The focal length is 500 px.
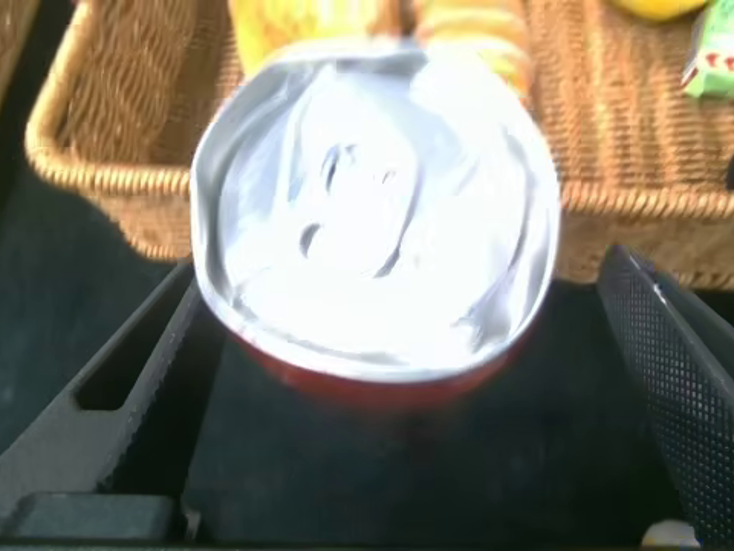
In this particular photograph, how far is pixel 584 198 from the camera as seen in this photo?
0.152m

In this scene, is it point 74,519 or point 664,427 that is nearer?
point 74,519

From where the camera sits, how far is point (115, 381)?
0.292 ft

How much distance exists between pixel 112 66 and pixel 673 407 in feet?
0.786

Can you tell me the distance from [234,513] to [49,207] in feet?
0.584

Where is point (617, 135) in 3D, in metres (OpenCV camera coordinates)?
(0.117, -0.065, 0.228)

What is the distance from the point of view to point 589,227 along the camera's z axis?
0.165m

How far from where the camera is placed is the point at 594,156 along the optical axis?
22.5 centimetres

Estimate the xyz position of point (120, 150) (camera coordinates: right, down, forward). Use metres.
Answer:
(-0.109, -0.055, 0.222)

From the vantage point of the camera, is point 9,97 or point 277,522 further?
point 9,97

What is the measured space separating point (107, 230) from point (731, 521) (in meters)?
0.257

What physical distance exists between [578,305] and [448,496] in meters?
0.093

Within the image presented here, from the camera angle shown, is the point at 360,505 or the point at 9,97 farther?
the point at 9,97

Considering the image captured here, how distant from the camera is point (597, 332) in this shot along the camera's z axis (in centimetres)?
19.9

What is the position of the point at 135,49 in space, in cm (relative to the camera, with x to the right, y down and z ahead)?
(-10.7, -10.4, 23.2)

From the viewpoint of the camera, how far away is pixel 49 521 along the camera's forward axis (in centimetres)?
6.4

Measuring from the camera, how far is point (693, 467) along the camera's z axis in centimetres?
8.5

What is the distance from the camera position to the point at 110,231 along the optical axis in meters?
0.244

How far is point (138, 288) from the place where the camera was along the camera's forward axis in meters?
0.231

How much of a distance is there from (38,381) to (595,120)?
28.0cm

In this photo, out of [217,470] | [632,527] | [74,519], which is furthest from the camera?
[217,470]

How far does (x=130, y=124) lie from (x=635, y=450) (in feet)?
0.828

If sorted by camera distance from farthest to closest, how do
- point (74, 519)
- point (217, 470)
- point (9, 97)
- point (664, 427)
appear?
point (9, 97), point (217, 470), point (664, 427), point (74, 519)
